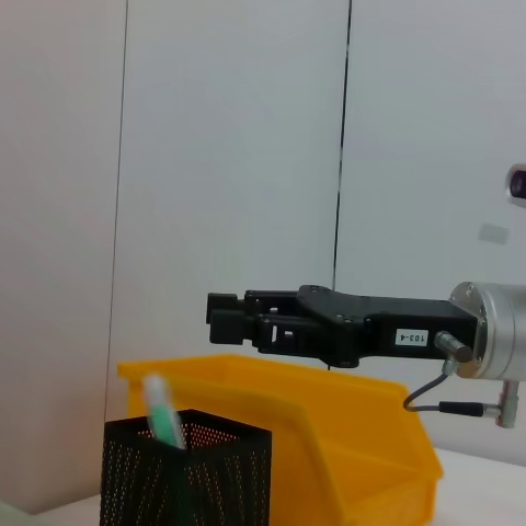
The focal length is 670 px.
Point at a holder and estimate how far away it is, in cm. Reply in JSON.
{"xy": [184, 475], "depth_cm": 34.0}
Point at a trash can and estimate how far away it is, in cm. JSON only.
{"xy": [347, 439], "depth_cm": 53.4}
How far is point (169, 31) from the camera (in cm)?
64.1
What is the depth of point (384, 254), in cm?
86.3
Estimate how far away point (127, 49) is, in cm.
60.1
